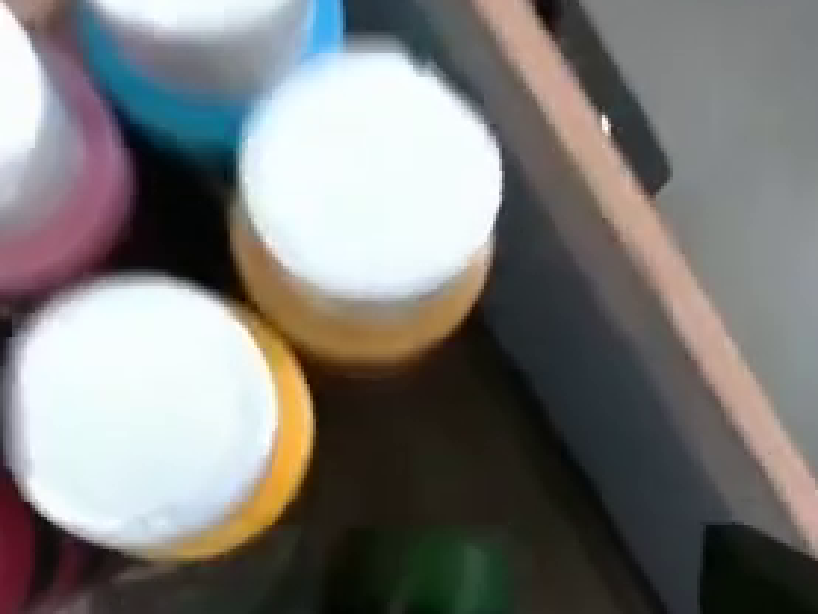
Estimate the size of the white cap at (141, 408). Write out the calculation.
Real size ≈ 2.7 cm
Opposite edges: (12, 469), (261, 354)
Size in the image = √((261 - 12)² + (469 - 354)²) = 274 px
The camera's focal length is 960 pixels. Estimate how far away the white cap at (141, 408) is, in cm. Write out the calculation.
Distance from the camera = focal length × real size / size in the image = 960 × 2.7 / 274 = 9.5 cm
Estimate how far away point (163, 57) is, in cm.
10.6
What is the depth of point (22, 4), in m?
0.198
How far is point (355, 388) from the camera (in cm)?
20.2
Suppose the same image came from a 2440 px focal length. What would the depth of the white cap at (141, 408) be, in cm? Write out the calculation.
Distance from the camera = focal length × real size / size in the image = 2440 × 2.7 / 274 = 24.0 cm
